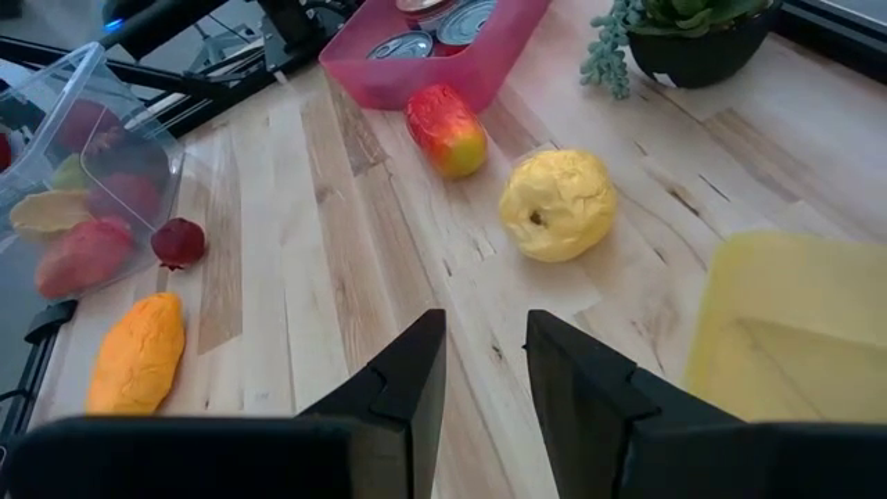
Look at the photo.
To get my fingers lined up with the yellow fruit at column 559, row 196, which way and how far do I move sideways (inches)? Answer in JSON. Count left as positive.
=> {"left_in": -2.2}
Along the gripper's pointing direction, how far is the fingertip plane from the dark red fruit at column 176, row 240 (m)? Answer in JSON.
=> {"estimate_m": 0.317}
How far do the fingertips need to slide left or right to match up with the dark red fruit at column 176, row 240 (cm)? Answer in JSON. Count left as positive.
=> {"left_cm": 27.2}
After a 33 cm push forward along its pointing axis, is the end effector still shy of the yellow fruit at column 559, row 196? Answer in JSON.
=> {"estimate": false}
